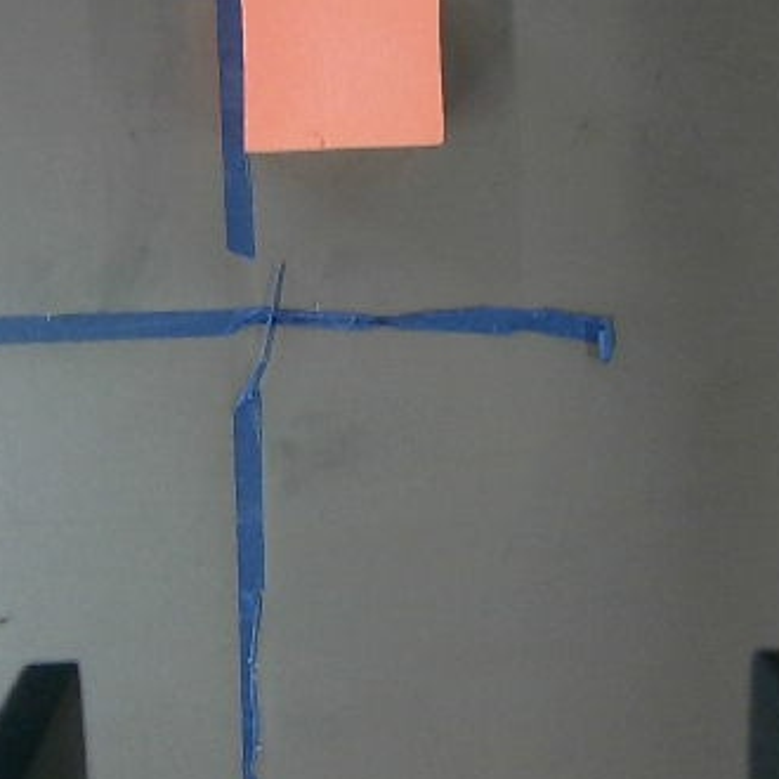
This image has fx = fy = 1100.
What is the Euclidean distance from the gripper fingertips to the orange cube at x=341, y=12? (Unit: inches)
8.5

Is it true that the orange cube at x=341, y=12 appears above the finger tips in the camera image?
yes

